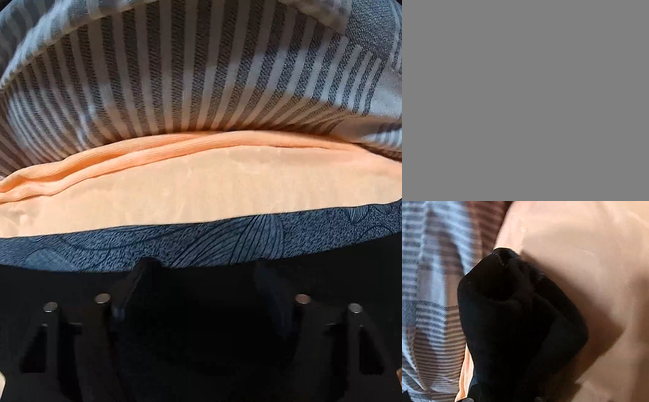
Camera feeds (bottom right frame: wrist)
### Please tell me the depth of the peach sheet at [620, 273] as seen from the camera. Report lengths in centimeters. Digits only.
8.4

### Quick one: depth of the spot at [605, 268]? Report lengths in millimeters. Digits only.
93

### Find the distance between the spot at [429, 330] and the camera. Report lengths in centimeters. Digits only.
23.7

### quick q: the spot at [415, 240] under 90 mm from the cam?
No.

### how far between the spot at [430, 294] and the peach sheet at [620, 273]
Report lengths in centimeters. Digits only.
24.0

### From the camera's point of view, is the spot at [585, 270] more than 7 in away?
No.

